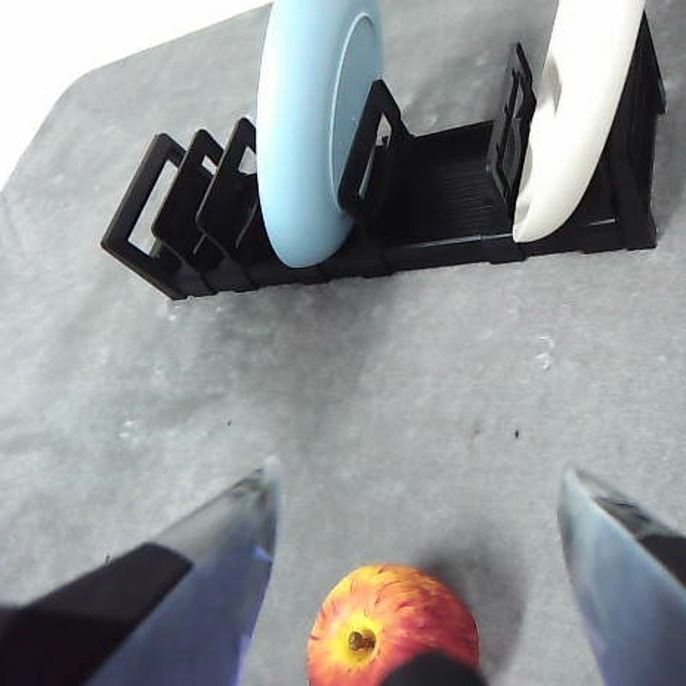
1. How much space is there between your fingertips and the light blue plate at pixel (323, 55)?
Approx. 279 millimetres
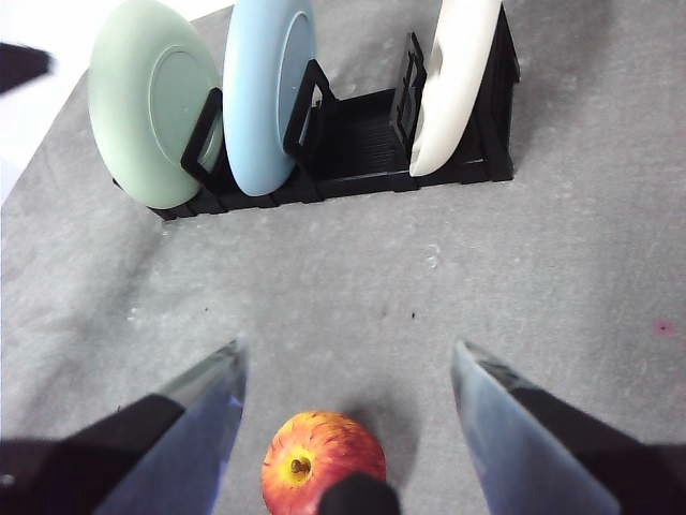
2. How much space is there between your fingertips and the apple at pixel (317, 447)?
Approx. 171 millimetres
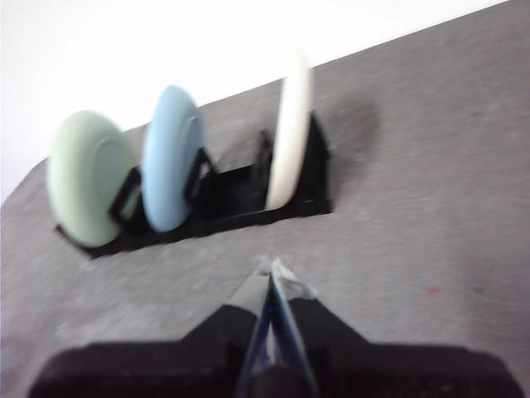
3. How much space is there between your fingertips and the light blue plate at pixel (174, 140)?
Approx. 328 millimetres
